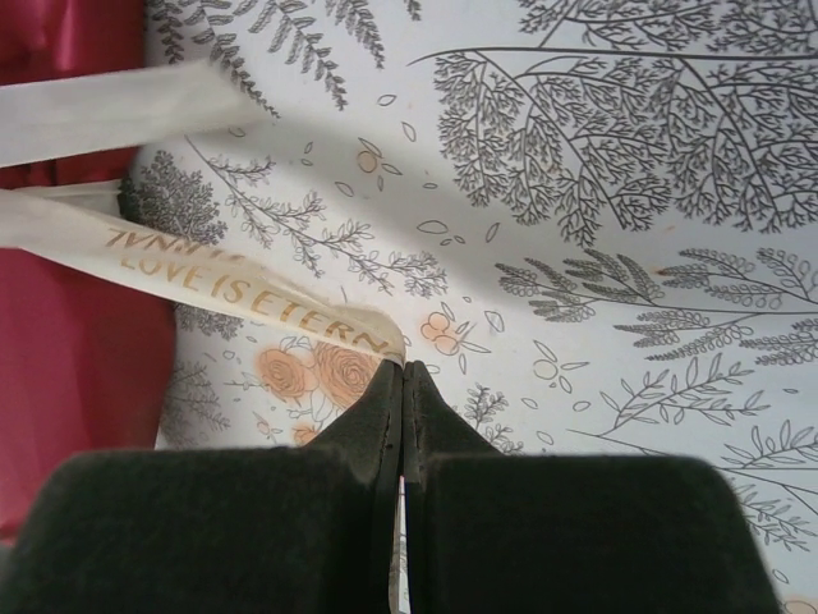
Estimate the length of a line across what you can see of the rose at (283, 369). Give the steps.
Physical size ≈ 2.6 cm
Edges: (271, 349), (299, 396)
Size in the image = sqrt((299 - 271)^2 + (396 - 349)^2) = 55 px
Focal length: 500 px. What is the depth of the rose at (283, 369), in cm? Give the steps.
Depth = focal length * physical size / size in the image = 500 * 2.6 / 55 = 23.6 cm
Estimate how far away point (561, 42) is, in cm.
13.2
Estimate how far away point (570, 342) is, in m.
0.166
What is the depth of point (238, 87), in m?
0.184
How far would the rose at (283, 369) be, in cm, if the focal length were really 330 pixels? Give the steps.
Depth = focal length * physical size / size in the image = 330 * 2.6 / 55 = 15.6 cm
